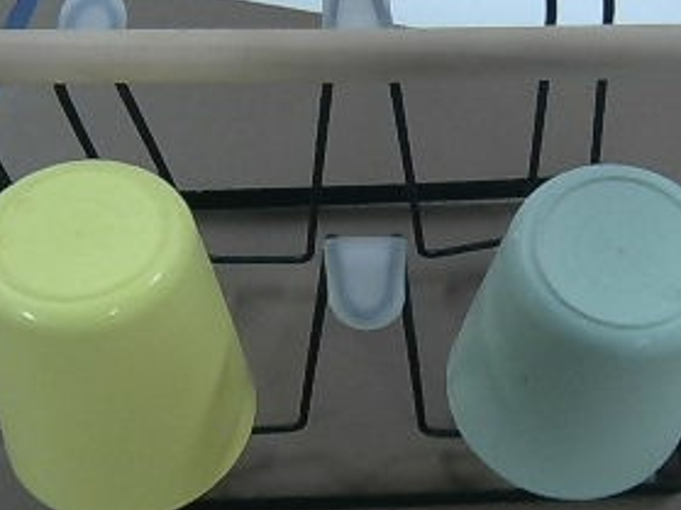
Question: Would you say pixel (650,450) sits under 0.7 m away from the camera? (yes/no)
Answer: yes

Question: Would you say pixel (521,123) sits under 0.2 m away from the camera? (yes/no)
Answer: no

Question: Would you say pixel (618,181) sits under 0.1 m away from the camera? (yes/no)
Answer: no

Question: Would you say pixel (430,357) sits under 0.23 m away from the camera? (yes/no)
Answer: no

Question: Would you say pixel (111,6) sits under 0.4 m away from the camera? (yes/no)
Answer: yes

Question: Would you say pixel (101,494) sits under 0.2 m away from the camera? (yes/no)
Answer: no

